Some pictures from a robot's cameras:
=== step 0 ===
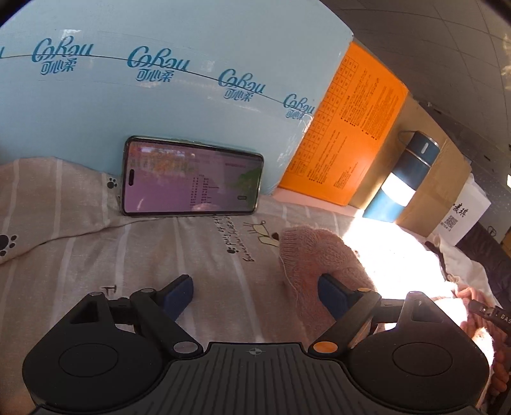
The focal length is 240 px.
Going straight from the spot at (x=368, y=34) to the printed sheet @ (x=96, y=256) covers 463.1 centimetres.
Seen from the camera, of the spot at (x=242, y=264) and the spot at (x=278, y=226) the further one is the spot at (x=278, y=226).
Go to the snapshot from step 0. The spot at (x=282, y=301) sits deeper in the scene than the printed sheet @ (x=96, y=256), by 4.4 centimetres.
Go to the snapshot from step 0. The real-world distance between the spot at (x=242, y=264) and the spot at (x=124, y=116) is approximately 16.4 centimetres.
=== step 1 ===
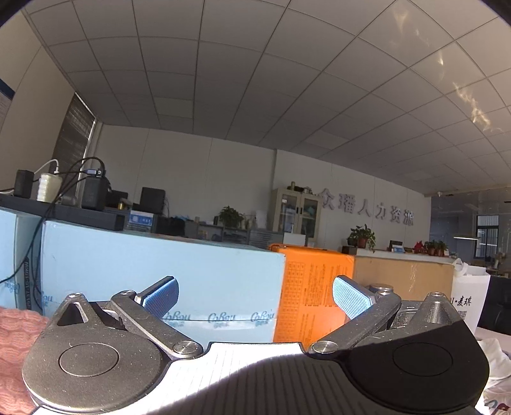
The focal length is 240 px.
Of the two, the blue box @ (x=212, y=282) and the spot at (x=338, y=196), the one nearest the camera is the blue box @ (x=212, y=282).
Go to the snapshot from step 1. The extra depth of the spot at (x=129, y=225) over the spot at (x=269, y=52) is 27.6 centimetres.
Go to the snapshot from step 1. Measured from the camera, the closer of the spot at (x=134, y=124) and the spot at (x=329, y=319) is the spot at (x=329, y=319).
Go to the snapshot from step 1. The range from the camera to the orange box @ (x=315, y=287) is 53.8 centimetres.
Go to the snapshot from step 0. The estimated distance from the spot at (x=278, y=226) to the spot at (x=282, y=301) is 11.7 centimetres.
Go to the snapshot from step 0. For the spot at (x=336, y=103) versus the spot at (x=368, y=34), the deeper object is the spot at (x=368, y=34).
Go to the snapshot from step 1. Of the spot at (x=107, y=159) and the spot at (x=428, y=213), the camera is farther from the spot at (x=428, y=213).
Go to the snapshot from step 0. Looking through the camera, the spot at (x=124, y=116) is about 16.8 centimetres away.
